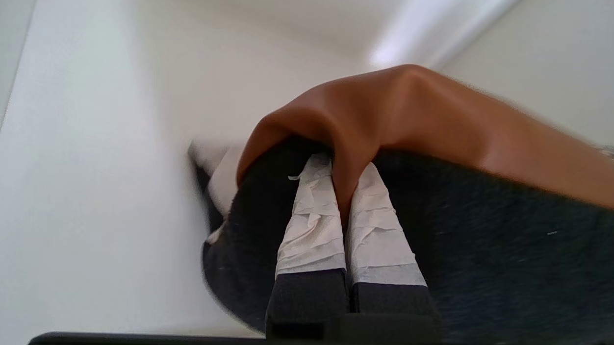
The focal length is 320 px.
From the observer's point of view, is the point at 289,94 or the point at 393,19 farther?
the point at 393,19

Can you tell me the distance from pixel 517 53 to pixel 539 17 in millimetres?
69

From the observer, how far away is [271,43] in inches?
20.90

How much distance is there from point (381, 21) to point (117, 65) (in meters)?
0.503

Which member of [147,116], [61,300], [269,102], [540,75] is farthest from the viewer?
[540,75]

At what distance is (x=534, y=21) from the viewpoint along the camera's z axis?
0.635 metres

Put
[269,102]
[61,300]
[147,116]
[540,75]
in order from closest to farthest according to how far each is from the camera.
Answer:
[61,300] < [147,116] < [269,102] < [540,75]

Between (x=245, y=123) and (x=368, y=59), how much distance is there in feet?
1.335

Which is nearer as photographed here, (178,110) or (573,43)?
(178,110)

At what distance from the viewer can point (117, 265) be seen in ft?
0.818

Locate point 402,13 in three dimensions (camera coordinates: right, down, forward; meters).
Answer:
(0.191, -0.317, 0.645)

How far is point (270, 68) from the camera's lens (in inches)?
19.53

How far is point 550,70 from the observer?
58.9 cm

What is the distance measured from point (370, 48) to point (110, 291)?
65.2cm

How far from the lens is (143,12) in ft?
1.391

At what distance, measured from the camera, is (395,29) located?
2.212 feet

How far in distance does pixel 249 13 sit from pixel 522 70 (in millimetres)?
535

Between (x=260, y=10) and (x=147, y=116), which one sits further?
(x=260, y=10)

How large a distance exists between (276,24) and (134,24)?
24.8 cm

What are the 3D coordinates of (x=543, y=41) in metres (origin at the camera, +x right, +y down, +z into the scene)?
(0.450, -0.249, 0.612)

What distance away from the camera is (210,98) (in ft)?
1.332

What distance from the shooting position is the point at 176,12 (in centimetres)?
45.6

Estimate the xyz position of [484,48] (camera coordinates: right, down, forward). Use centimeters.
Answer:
(39.7, -27.7, 72.0)
